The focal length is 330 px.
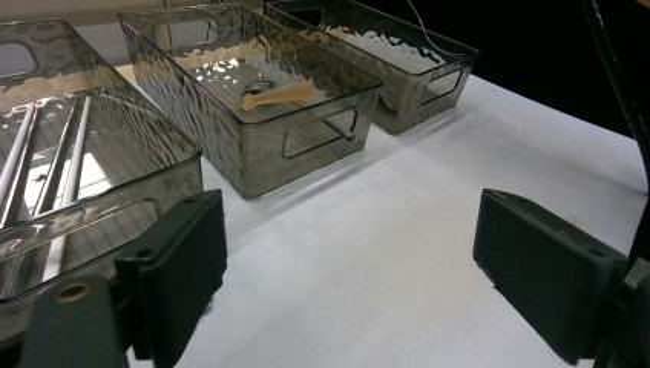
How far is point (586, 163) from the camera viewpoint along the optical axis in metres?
0.405

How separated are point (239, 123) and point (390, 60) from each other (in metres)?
0.361

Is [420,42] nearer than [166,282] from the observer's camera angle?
No

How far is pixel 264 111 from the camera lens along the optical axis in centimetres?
38.7

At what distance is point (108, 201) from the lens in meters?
0.169

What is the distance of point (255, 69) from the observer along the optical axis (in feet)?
1.527

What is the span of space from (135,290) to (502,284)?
85 millimetres

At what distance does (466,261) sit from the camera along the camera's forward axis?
26.3cm

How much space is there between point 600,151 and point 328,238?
40.7 cm

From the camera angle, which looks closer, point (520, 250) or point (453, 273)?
point (520, 250)

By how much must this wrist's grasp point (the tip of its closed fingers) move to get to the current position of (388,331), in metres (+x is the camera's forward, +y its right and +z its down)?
(0.099, 0.031, 0.089)

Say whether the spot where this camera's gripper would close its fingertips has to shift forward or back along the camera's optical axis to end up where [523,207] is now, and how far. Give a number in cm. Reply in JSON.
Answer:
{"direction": "back", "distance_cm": 3.1}

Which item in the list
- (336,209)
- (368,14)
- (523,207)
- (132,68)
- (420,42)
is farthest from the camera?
(368,14)

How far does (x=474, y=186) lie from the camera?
1.109ft

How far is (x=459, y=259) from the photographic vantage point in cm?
26.4

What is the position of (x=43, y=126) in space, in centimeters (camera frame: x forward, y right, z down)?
(31.1, -26.4, -5.4)

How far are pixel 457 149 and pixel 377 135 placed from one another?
0.094 m

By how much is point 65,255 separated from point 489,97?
0.549 m

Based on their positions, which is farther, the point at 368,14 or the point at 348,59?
the point at 368,14

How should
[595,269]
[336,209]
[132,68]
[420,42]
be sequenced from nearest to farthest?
[595,269] → [336,209] → [132,68] → [420,42]

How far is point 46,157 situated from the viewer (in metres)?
0.282

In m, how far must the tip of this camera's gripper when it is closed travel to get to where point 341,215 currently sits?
0.172

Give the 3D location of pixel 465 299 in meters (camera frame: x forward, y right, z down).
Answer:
(0.237, 0.102, 0.084)

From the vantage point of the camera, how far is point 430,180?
0.335 meters

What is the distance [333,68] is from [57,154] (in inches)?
10.56

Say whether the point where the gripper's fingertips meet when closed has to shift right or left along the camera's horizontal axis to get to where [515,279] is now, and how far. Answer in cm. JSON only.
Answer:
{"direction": "right", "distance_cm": 3.6}

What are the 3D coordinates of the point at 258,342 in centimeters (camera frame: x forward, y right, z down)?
(19.6, -3.9, 9.5)
